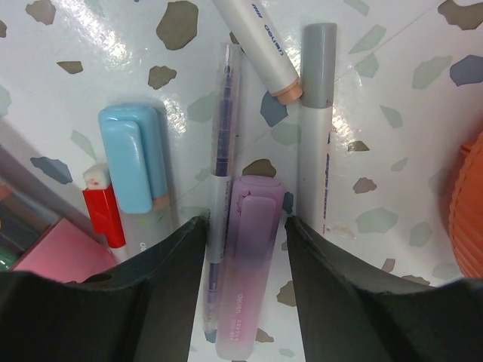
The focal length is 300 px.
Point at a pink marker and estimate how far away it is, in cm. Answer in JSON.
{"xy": [257, 195], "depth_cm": 13.0}
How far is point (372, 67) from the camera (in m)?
0.121
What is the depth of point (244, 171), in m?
0.140
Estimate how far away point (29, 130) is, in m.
0.132
